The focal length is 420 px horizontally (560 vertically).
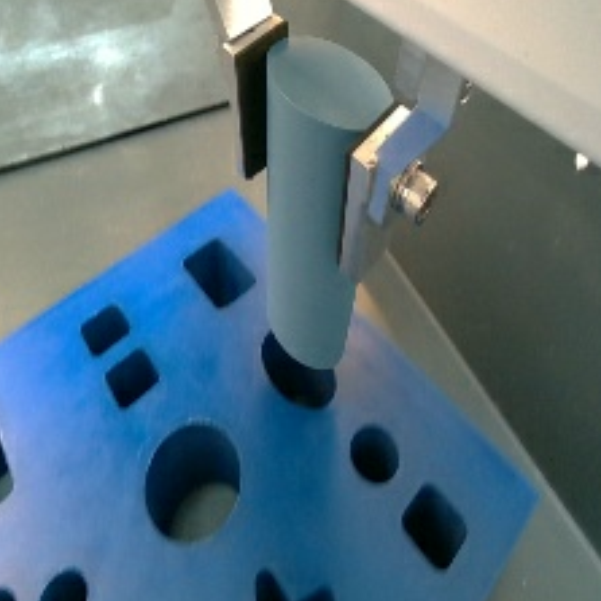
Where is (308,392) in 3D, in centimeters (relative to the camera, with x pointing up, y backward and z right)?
(-4.2, -25.9, 0.5)

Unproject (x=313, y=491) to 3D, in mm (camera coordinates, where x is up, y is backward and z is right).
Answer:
(-63, -186, 6)

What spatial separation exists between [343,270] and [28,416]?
0.551ft

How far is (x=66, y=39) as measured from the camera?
0.403 meters

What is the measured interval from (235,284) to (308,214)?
0.483 ft

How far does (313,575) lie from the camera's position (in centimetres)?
16.9

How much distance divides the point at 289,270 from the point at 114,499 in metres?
0.110

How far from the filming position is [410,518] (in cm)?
19.7

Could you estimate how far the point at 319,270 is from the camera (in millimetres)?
152

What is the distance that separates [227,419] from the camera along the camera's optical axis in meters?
0.204

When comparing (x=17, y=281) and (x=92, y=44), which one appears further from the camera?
(x=92, y=44)

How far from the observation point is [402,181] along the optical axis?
0.107m

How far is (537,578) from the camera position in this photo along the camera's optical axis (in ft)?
0.713

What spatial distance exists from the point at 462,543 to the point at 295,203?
12.9cm

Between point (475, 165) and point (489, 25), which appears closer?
point (489, 25)

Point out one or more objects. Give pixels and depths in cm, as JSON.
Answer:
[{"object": "peg", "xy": [308, 235], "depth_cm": 14.3}, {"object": "board", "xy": [111, 478], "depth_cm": 18.8}]

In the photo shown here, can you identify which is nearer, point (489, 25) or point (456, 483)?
point (489, 25)

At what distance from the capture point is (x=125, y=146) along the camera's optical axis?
41.4 centimetres
